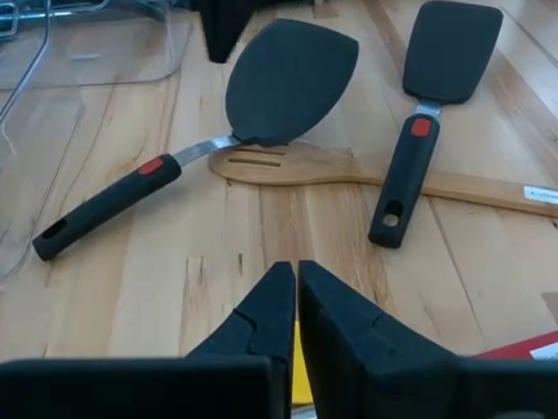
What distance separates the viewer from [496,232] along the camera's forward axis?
11.38 inches

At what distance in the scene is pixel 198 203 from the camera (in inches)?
12.63

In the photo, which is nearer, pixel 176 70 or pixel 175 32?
pixel 176 70

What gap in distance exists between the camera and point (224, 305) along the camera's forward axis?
263mm

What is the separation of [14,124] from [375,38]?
39.1 centimetres

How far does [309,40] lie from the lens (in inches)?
12.61

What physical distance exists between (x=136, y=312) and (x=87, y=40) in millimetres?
392

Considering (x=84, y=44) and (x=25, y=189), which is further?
(x=84, y=44)

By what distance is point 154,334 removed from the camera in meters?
0.252

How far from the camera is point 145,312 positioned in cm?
26.3

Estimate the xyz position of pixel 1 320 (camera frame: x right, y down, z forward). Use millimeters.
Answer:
(-181, 72, 263)

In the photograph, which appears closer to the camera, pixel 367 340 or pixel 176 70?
pixel 367 340

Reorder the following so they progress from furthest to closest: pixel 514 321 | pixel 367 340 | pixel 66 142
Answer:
pixel 66 142
pixel 514 321
pixel 367 340

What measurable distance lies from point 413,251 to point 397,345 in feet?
0.755

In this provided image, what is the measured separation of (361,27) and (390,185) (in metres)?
0.275

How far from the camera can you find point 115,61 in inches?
18.48

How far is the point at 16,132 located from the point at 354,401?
0.439 metres

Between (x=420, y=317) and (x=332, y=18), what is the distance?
1.276 feet

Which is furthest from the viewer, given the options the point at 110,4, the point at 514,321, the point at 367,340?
the point at 110,4

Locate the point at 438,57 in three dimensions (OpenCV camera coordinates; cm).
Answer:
(14.8, -14.1, 39.4)

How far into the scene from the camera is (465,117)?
14.57 inches

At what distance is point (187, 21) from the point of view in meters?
0.525

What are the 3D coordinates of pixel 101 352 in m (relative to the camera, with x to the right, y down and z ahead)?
(-0.107, 0.086, 0.246)
